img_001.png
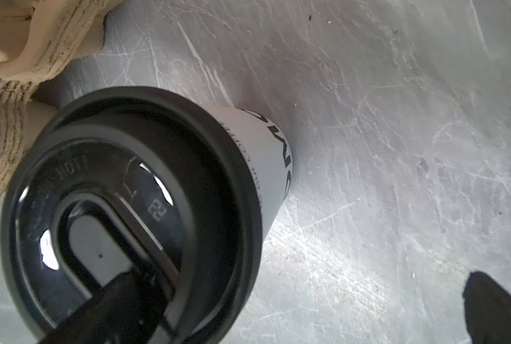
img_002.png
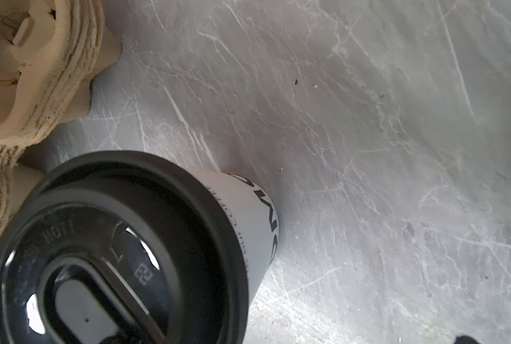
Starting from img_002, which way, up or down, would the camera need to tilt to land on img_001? down
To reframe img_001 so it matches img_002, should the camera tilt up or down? up
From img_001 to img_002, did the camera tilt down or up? up
